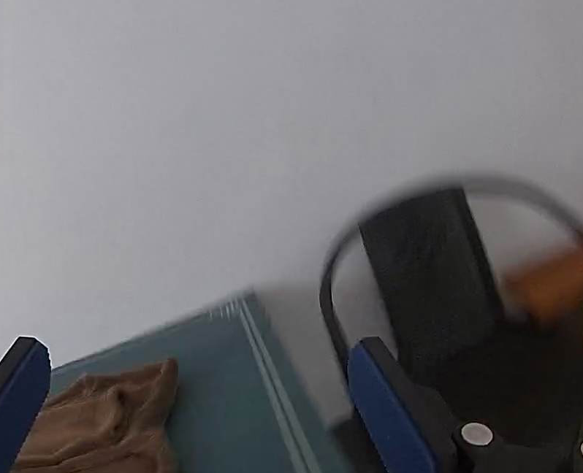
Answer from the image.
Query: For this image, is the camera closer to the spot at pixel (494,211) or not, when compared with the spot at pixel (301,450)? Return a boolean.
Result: False
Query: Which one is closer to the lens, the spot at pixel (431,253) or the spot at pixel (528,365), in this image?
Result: The spot at pixel (528,365)
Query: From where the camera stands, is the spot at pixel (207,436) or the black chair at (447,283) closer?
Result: The spot at pixel (207,436)
